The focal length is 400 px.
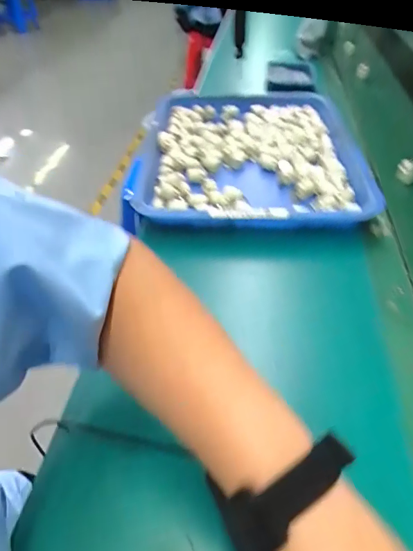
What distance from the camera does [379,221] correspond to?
0.57 metres

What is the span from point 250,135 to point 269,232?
0.27m

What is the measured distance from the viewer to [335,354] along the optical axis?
44.8 centimetres

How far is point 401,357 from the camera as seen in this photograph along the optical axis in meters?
0.41

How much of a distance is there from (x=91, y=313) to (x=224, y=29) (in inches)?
47.31

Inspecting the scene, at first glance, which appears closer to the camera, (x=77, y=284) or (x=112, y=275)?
(x=77, y=284)

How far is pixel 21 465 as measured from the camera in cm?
44.7

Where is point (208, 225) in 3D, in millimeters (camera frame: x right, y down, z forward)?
(3, -65, 526)

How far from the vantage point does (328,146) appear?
2.271 ft

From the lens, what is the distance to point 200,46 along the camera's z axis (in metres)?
1.77

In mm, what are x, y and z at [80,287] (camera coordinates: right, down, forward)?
(-74, 7, 238)

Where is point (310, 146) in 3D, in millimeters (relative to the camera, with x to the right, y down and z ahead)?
(177, -220, 686)

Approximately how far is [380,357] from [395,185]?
1.160ft

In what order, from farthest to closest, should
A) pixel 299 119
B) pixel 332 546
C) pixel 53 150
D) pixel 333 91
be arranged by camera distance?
pixel 53 150
pixel 333 91
pixel 299 119
pixel 332 546

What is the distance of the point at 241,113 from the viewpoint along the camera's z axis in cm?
80.0

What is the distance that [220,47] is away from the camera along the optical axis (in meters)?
1.21

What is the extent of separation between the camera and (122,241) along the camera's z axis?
0.934ft

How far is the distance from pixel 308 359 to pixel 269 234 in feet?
0.53

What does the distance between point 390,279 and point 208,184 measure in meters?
0.28

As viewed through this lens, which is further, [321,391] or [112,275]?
[321,391]

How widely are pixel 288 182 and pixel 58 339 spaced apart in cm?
44.7

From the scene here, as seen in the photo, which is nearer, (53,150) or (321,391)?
(321,391)

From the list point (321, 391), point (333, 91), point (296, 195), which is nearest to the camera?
point (321, 391)
